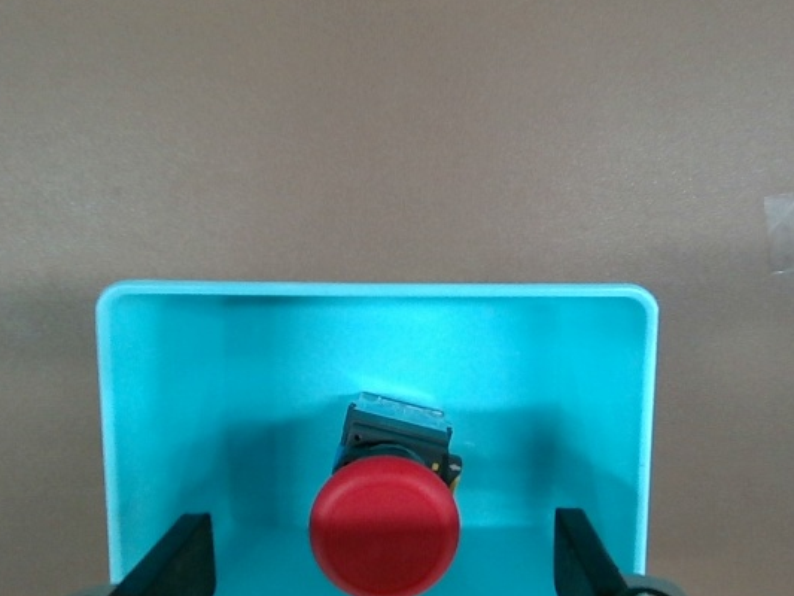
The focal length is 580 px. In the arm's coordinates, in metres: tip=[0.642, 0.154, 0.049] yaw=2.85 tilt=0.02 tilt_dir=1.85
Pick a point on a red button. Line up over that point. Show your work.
Red button: pixel (383, 519)
Where the gripper would land: (387, 524)
Gap right in the image ≈ 0.000 m
Gap up in the image ≈ 0.010 m
Image right, in the arm's axes = (cos(yaw), sin(yaw)) = (cos(2.85), sin(2.85)) = (-0.958, 0.287)
Image up, in the arm's axes = (-sin(yaw), cos(yaw)) = (-0.287, -0.958)
Move = gap right × image right + gap up × image up = 0.000 × (-0.958, 0.287) + 0.010 × (-0.287, -0.958) = (-0.003, -0.010) m
Goal = tip + move = (0.642, 0.154) + (-0.003, -0.010) = (0.639, 0.144) m
Length of the move = √((-0.003)² + (-0.010)²) = 0.010 m
Already lined up (within 0.02 m)? 0.010 < 0.02, so yes
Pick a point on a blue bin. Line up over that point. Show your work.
Blue bin: pixel (231, 380)
Where the gripper would land: (387, 524)
Gap right in the image ≈ -0.061 m
Gap up in the image ≈ 0.029 m
Image right, in the arm's axes = (cos(yaw), sin(yaw)) = (cos(2.85), sin(2.85)) = (-0.958, 0.287)
Image up, in the arm's axes = (-sin(yaw), cos(yaw)) = (-0.287, -0.958)
Move = gap right × image right + gap up × image up = -0.061 × (-0.958, 0.287) + 0.029 × (-0.287, -0.958) = (0.050, -0.045) m
Goal = tip + move = (0.642, 0.154) + (0.050, -0.045) = (0.692, 0.109) m
Length of the move = √(0.050² + (-0.045)²) = 0.067 m
Already lined up (within 0.02 m)? 0.067 ≥ 0.02, so no
